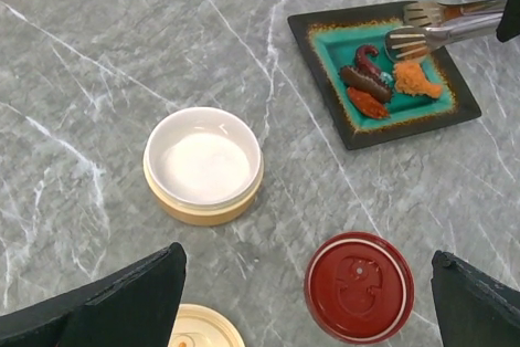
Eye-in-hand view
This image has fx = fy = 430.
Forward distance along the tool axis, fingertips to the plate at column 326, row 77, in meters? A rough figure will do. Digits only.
0.39
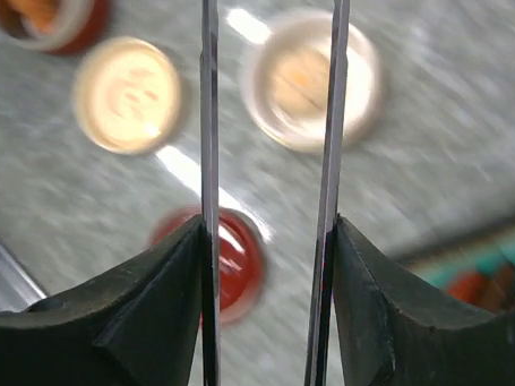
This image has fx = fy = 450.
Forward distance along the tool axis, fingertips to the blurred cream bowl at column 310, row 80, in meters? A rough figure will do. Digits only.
0.22
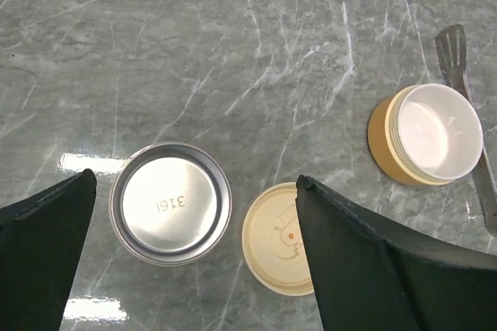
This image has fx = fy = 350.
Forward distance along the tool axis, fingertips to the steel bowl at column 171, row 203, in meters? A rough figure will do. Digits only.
0.10
